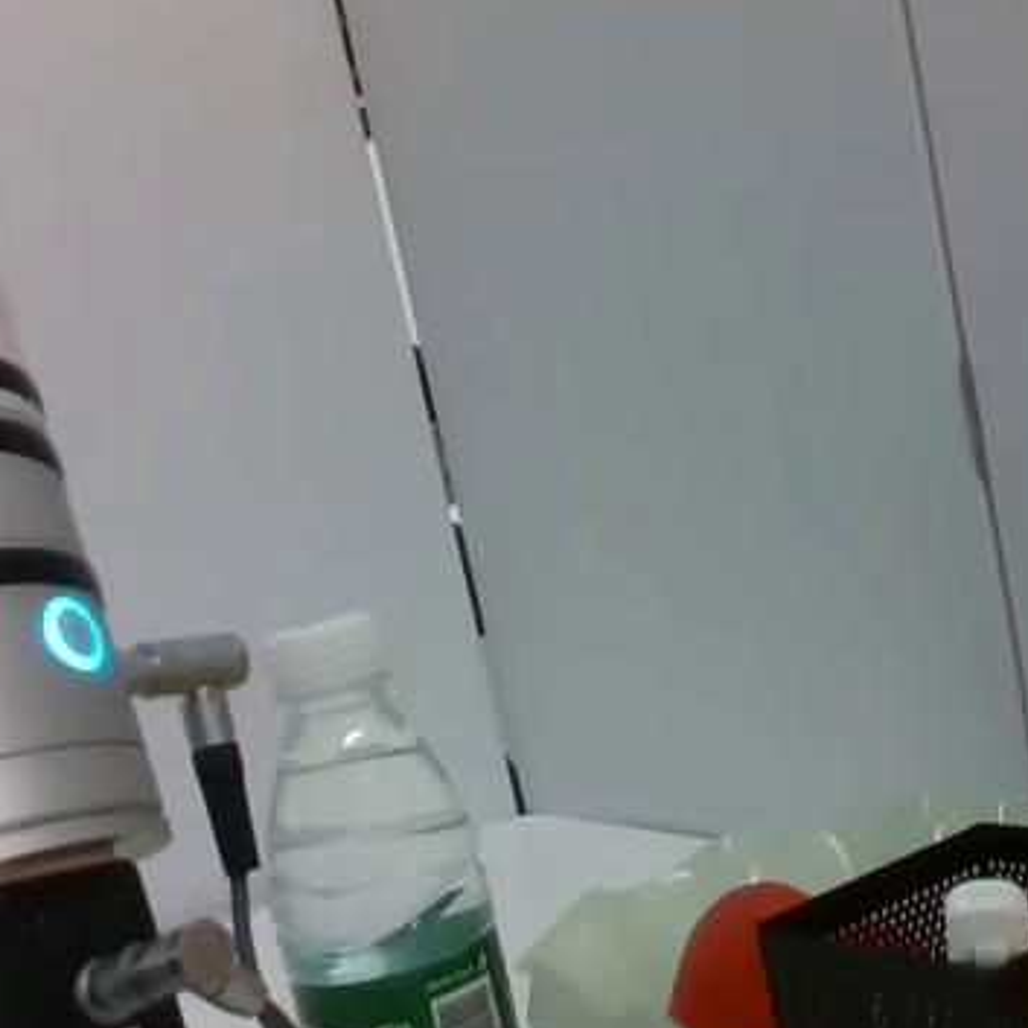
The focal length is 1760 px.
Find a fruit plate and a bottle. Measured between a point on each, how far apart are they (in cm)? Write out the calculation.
Fruit plate: at (604, 965), depth ~ 58.4 cm
Bottle: at (382, 912), depth ~ 48.5 cm
Gap in the image plane ~ 6.1 cm
Depth gap = 58.4 - 48.5 = 9.9 cm
Total distance = sqrt(gap in the image plane**2 + depth gap**2) = sqrt(6.1**2 + 9.9**2) = 11.6 cm
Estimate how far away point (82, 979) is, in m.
0.303
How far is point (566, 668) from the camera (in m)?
0.963
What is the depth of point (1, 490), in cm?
30.8
